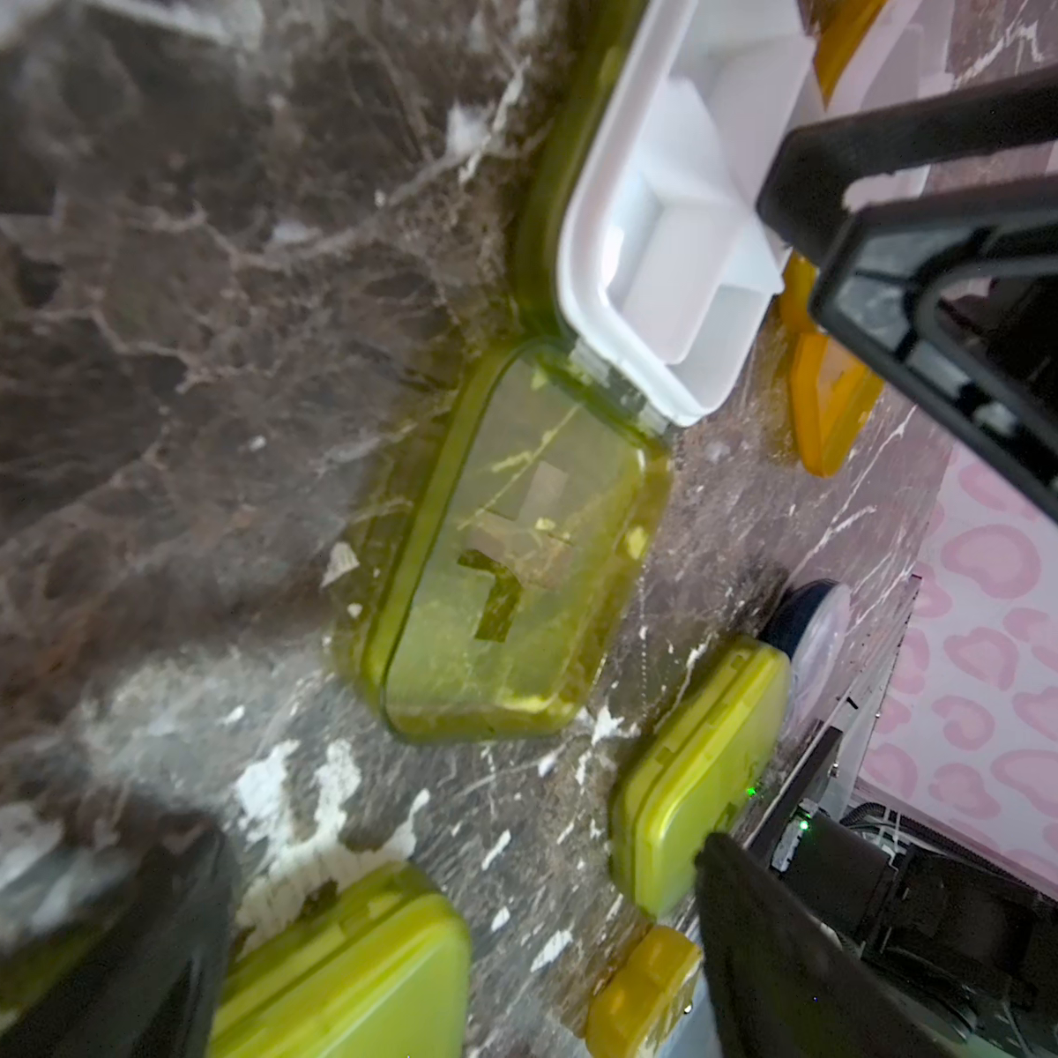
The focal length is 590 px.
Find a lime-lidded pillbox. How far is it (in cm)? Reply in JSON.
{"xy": [679, 799], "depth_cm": 19.7}
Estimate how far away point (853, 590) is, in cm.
38.8
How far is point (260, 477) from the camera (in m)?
0.082
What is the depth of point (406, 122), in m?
0.080
